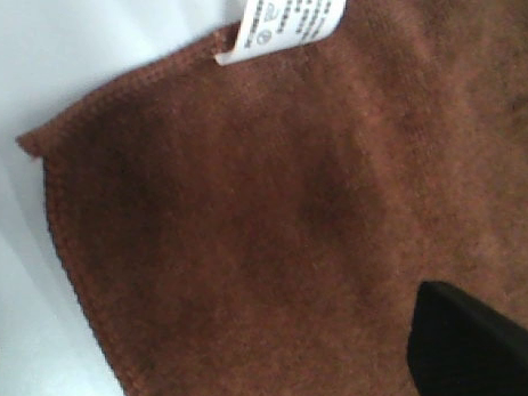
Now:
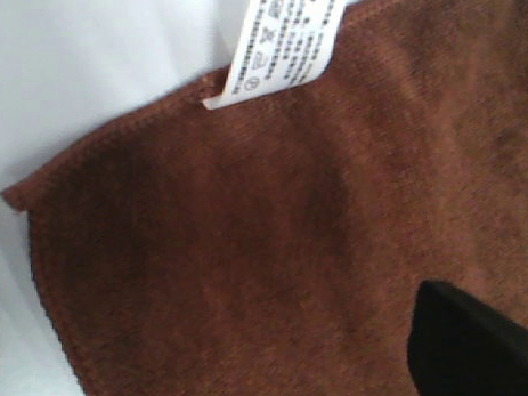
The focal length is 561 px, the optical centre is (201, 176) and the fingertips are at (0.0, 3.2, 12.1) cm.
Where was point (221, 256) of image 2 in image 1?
[233, 214]
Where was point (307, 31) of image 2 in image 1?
out of view
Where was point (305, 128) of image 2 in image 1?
[317, 87]
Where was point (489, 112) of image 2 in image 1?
[504, 76]
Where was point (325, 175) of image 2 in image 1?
[338, 135]
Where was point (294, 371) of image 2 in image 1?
[307, 333]
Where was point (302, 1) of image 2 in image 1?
out of view
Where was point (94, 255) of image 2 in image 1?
[107, 207]
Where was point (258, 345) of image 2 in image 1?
[270, 305]
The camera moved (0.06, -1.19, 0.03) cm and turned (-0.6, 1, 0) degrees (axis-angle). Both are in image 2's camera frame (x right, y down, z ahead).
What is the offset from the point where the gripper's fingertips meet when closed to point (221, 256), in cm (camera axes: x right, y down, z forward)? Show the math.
In image 1: (233, 214)
Lens distortion: small
With the camera's turn undone = (233, 214) rotated by (0.6, -1, 0) degrees = (223, 208)
Parallax in y = 208 - 256 = -48 px
Pixels from centre = 208 - 176 = 32 px
Depth = (focal length * move down - pixels from centre * move ahead) / parallax = (561 * (-1.19) - 32 * 0.03) / (-48) = (-667.59 - 0.96) / (-48) = -668.55 / (-48) = 13.9 cm
Right of the camera = (x - centre x) * depth / focal length = (221 - 201) * 13.9 / 561 = 0.5 cm
Down from the camera = (y - centre y) * depth / focal length = (256 - 176) * 13.9 / 561 = 2.0 cm
From the fingertips = (right, down, depth) - fingertips = (0.5, 2.0, 13.9) - (0.0, 3.2, 12.1) = (0.5, -1.2, 1.8) cm
Would closing now pinch that exact spot? no
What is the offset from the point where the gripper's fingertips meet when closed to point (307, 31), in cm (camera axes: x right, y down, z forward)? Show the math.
In image 1: out of view, so can't triangulate
Depth by eye ≈ 12.9 cm
Right of the camera = (x - centre x) * depth / focal length = (307 - 201) * 12.9 / 561 = 2.4 cm
Down from the camera = (y - centre y) * depth / focal length = (31 - 176) * 12.9 / 561 = -3.3 cm
From the fingertips = (right, down, depth) - fingertips = (2.4, -3.3, 12.9) - (0.0, 3.2, 12.1) = (2.4, -6.5, 0.8) cm
Would closing now pinch that exact spot? no
